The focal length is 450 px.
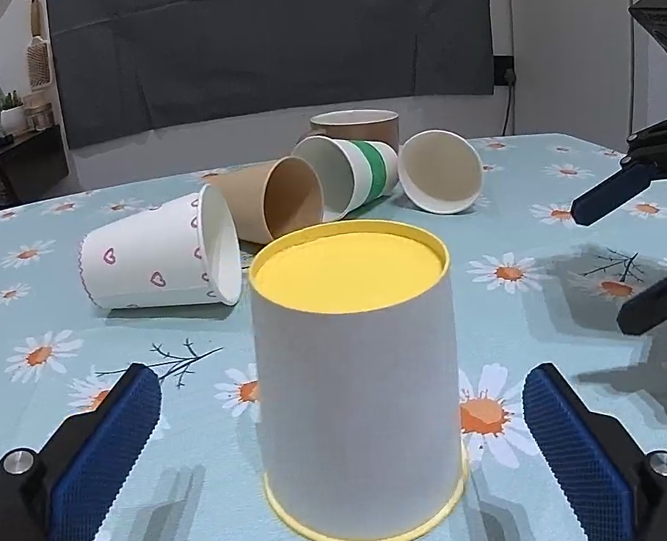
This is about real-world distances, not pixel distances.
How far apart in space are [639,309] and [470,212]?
0.805ft

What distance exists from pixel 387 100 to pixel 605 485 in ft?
3.777

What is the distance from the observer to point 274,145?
109.3cm

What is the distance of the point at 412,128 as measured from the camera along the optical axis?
1155 millimetres

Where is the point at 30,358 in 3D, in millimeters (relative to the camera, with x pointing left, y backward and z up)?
(183, -226, -57)

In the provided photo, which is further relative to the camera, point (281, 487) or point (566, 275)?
point (566, 275)

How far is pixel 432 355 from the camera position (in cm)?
10.6

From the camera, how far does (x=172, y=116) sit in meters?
1.007

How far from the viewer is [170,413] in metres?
0.192

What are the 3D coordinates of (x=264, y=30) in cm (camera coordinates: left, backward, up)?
(16.7, -96.3, 57.0)

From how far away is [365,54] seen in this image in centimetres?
103.9

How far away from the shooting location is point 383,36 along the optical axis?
102.7 centimetres

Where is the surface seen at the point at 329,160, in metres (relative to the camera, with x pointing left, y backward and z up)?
(0.004, -0.372, 0.092)

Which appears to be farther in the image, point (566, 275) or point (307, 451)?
point (566, 275)

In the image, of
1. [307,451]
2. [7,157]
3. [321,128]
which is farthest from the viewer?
[7,157]

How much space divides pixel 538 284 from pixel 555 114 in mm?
950

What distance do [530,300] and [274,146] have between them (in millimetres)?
941

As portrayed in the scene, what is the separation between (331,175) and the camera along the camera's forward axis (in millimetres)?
381

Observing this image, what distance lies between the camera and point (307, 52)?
1008mm

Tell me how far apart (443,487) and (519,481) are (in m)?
0.037

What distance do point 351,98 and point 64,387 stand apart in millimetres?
1026

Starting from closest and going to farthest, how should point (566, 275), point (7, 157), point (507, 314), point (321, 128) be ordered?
point (507, 314) < point (566, 275) < point (321, 128) < point (7, 157)

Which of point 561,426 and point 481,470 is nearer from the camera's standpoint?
point 561,426
